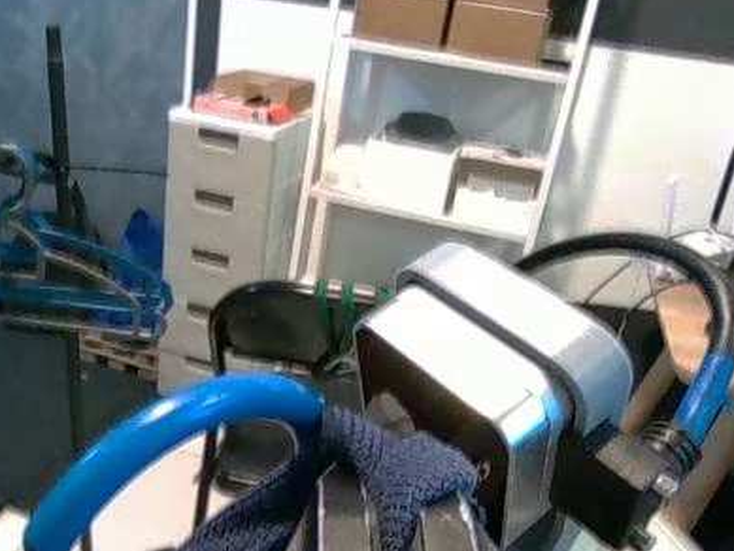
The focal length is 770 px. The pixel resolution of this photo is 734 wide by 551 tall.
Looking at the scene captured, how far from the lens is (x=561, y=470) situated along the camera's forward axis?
143 millimetres

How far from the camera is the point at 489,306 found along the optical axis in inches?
5.86

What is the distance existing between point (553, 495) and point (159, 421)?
0.273 feet

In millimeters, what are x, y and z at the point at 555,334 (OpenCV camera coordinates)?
(34, 11, 143)

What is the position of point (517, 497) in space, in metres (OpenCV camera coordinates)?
(0.027, 0.039, 0.136)

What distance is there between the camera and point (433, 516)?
0.084 m

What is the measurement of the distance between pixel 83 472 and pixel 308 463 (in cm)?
2.9

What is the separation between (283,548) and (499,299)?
0.244ft

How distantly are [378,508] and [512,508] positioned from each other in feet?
0.190

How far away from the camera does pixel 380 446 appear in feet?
0.302

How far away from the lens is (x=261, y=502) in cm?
9.4

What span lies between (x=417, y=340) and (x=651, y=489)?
0.049 metres

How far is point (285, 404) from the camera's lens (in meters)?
0.106

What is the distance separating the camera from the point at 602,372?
0.462 ft

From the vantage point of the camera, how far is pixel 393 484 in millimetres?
87

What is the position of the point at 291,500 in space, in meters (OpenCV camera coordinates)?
(-0.010, 0.028, 0.095)

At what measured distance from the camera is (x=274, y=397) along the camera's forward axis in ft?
0.345
